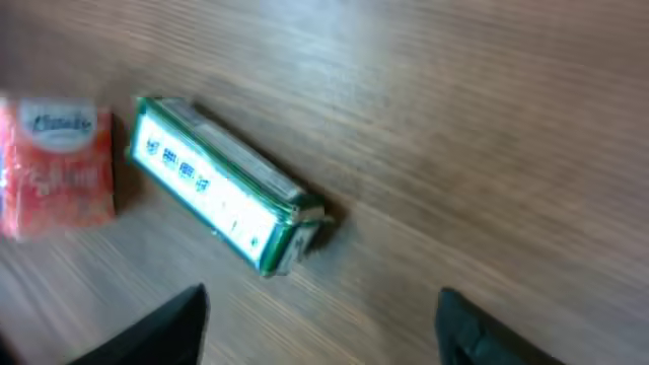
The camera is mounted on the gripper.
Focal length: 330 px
What's the remaining forward stroke to the narrow green-edged box at (258, 209)? A rough figure will do. 3 cm
What left-right and up-down translation of the end effector aligns it with the narrow green-edged box at (258, 209), leaving depth alone? A rough figure will do. 2 cm to the left, 1 cm up
